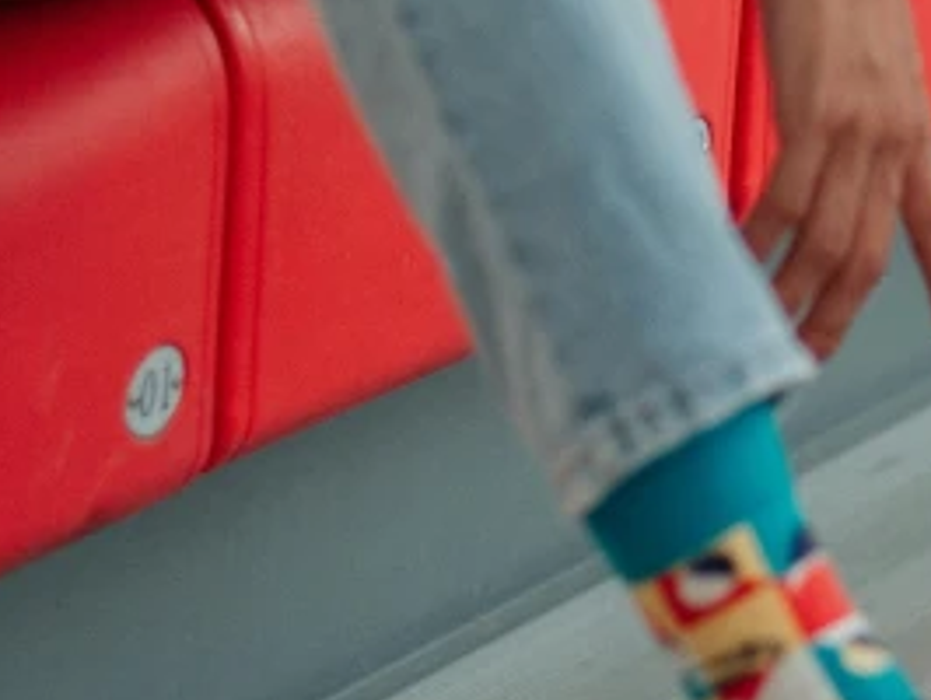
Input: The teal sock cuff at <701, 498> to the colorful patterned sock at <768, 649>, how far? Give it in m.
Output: roughly 0.06 m
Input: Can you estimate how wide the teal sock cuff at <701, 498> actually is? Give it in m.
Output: roughly 0.07 m
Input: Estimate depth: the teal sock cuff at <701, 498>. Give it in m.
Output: roughly 1.60 m
